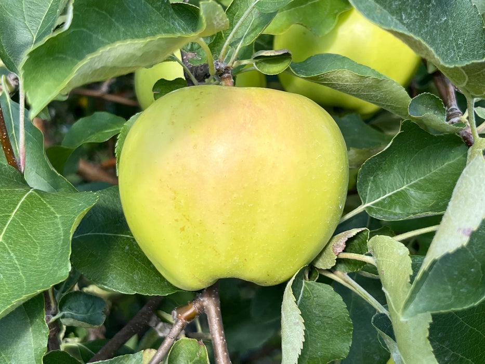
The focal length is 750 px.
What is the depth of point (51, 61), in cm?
21.3
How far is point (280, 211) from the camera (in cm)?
24.7
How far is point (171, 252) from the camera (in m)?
0.255
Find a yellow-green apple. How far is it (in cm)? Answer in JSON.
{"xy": [233, 183], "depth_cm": 24.1}
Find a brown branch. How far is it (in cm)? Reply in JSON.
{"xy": [451, 104], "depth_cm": 33.0}
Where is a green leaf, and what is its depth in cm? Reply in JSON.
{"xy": [353, 81], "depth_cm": 26.0}
